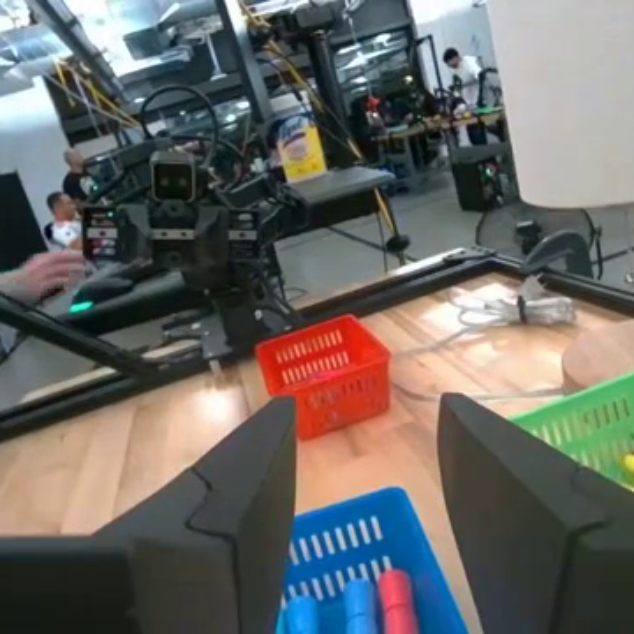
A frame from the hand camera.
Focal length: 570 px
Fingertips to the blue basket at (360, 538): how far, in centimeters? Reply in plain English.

The gap from the gripper tips to the blue basket at (360, 538) is around 23.7 cm.

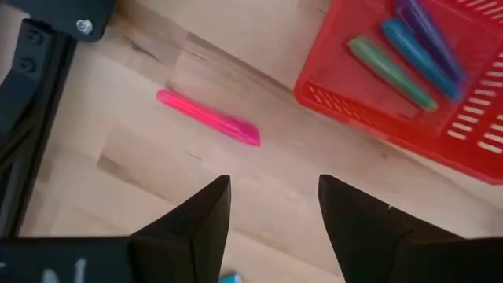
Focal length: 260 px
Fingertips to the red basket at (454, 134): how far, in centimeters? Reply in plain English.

The gap from the gripper tips to the red basket at (454, 134) is around 17.5 cm.

